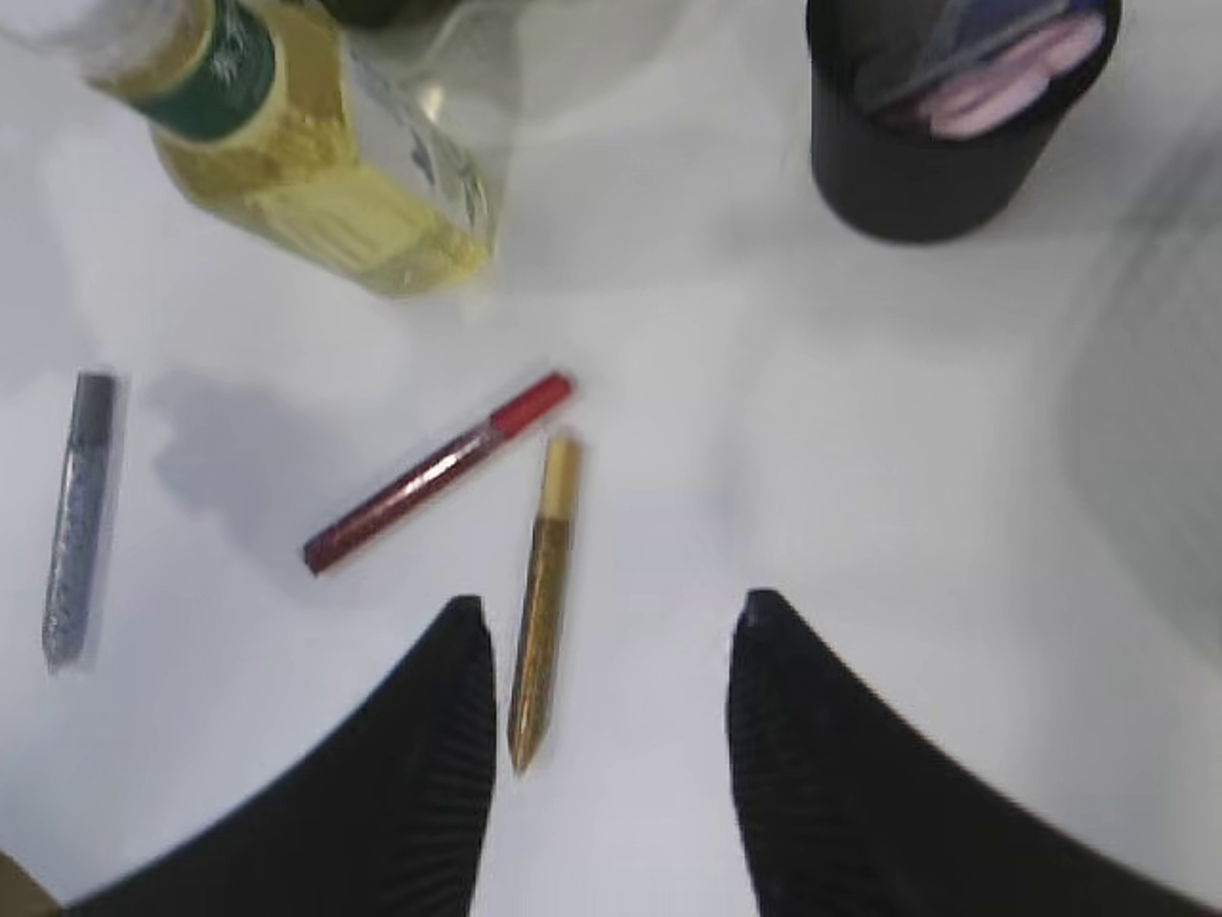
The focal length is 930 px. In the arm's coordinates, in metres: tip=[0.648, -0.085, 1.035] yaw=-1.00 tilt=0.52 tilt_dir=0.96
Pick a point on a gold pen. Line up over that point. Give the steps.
Gold pen: pixel (543, 591)
Where the gripper would land: (727, 522)
Gap right in the image ≈ -0.069 m
Gap up in the image ≈ -0.026 m
Image right, in the arm's axes = (cos(yaw), sin(yaw)) = (cos(-1.00), sin(-1.00)) = (0.540, -0.841)
Image up, in the arm's axes = (-sin(yaw), cos(yaw)) = (0.841, 0.540)
Move = gap right × image right + gap up × image up = -0.069 × (0.540, -0.841) + (-0.026) × (0.841, 0.540) = (-0.059, 0.044) m
Goal = tip + move = (0.648, -0.085) + (-0.059, 0.044) = (0.589, -0.041) m
Length of the move = √((-0.059)² + 0.044²) = 0.074 m
Lined up before the move (within 0.02 m)? 0.074 ≥ 0.02, so no
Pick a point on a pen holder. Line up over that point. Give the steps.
Pen holder: pixel (949, 115)
Where the gripper would land: (727, 522)
Gap right in the image ≈ 0.068 m
Gap up in the image ≈ 0.117 m
Image right, in the arm's axes = (cos(yaw), sin(yaw)) = (cos(-1.00), sin(-1.00)) = (0.540, -0.841)
Image up, in the arm's axes = (-sin(yaw), cos(yaw)) = (0.841, 0.540)
Move = gap right × image right + gap up × image up = 0.068 × (0.540, -0.841) + 0.117 × (0.841, 0.540) = (0.135, 0.006) m
Goal = tip + move = (0.648, -0.085) + (0.135, 0.006) = (0.783, -0.079) m
Length of the move = √(0.135² + 0.006²) = 0.135 m
Lined up before the move (within 0.02 m)? 0.135 ≥ 0.02, so no
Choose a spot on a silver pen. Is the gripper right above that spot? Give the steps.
Silver pen: pixel (79, 514)
Where the gripper would land: (727, 522)
Gap right in the image ≈ -0.278 m
Gap up in the image ≈ 0.002 m
Image right, in the arm's axes = (cos(yaw), sin(yaw)) = (cos(-1.00), sin(-1.00)) = (0.540, -0.841)
Image up, in the arm's axes = (-sin(yaw), cos(yaw)) = (0.841, 0.540)
Move = gap right × image right + gap up × image up = -0.278 × (0.540, -0.841) + 0.002 × (0.841, 0.540) = (-0.148, 0.235) m
Goal = tip + move = (0.648, -0.085) + (-0.148, 0.235) = (0.500, 0.150) m
Length of the move = √((-0.148)² + 0.235²) = 0.278 m
Lined up (within 0.02 m)? 0.278 ≥ 0.02, so no
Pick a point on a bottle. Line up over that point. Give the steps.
Bottle: pixel (304, 163)
Where the gripper would land: (727, 522)
Gap right in the image ≈ -0.112 m
Gap up in the image ≈ 0.107 m
Image right, in the arm's axes = (cos(yaw), sin(yaw)) = (cos(-1.00), sin(-1.00)) = (0.540, -0.841)
Image up, in the arm's axes = (-sin(yaw), cos(yaw)) = (0.841, 0.540)
Move = gap right × image right + gap up × image up = -0.112 × (0.540, -0.841) + 0.107 × (0.841, 0.540) = (0.030, 0.152) m
Goal = tip + move = (0.648, -0.085) + (0.030, 0.152) = (0.678, 0.067) m
Length of the move = √(0.030² + 0.152²) = 0.155 m
Lined up before the move (within 0.02 m)? 0.155 ≥ 0.02, so no
